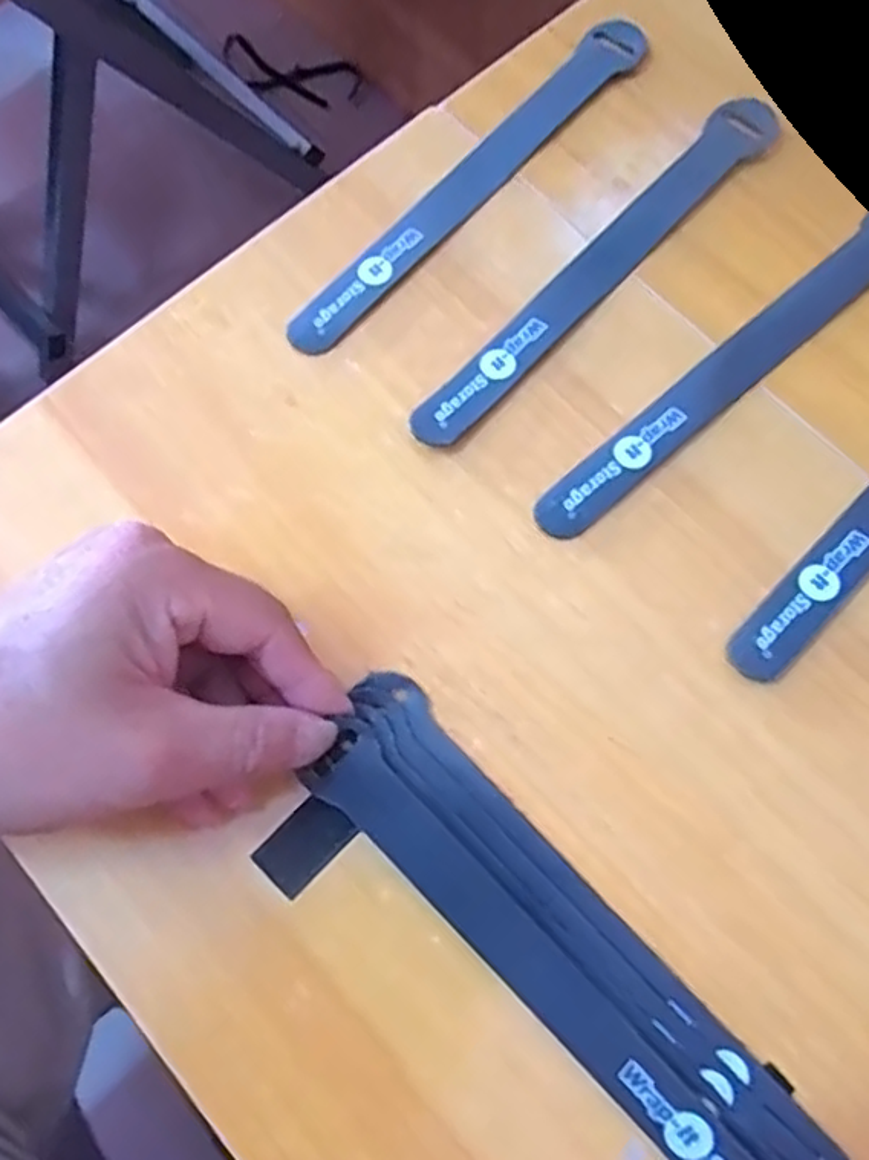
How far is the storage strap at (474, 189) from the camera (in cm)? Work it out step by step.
Edge pixels: (298, 351), (636, 25)
Physical size ≈ 18.8 cm
Apparent size = √((636 - 298)² + (351 - 25)²) = 470 px
Focal length ≈ 870 px
Distance = focal length · physical size / apparent size = 870 · 18.8 / 470 = 34.8 cm
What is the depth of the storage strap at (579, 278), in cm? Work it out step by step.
Edge pixels: (426, 445), (767, 104)
Physical size ≈ 18.5 cm
Apparent size = √((767 - 426)² + (445 - 104)²) = 482 px
Distance = focal length · physical size / apparent size = 870 · 18.5 / 482 = 33.4 cm
